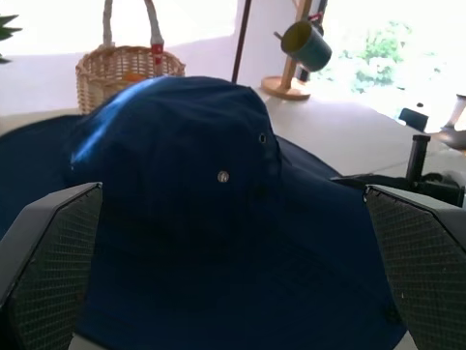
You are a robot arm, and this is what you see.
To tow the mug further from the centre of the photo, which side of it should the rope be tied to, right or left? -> right
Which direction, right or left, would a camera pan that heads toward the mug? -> right
